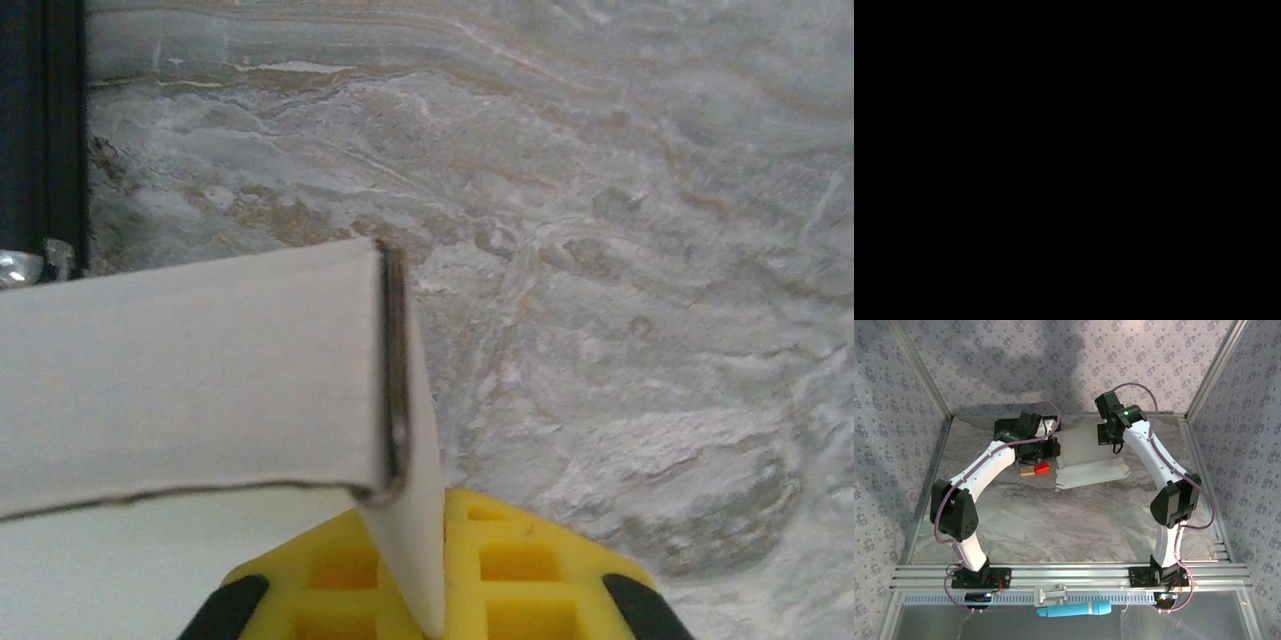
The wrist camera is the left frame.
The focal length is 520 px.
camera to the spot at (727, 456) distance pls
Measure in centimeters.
The spot at (727, 456) sits about 32.0 centimeters away.
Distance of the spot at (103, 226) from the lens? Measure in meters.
The spot at (103, 226) sits about 0.302 meters away.
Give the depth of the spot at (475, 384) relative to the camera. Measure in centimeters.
Estimated at 31.2 centimeters.
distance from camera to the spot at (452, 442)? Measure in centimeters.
Looks like 30.7 centimeters.
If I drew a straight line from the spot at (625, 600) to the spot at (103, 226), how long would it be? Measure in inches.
Around 13.2 inches.
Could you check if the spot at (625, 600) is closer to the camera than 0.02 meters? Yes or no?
no
